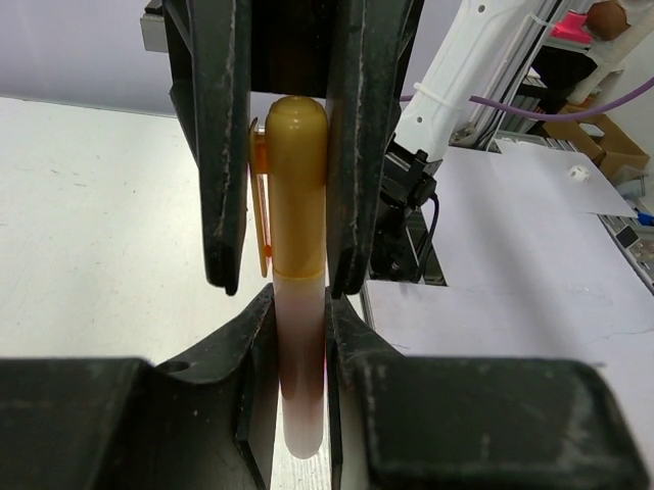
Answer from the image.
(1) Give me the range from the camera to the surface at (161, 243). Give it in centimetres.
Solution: Maybe 49.9 cm.
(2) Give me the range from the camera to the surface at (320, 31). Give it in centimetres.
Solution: Maybe 11.1 cm.
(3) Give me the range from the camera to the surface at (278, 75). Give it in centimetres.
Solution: Maybe 11.9 cm.
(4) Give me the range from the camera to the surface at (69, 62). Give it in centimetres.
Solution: Maybe 64.5 cm.
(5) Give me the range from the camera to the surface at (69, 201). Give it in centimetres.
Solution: Maybe 51.2 cm.
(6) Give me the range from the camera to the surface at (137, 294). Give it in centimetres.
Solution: Maybe 44.5 cm.
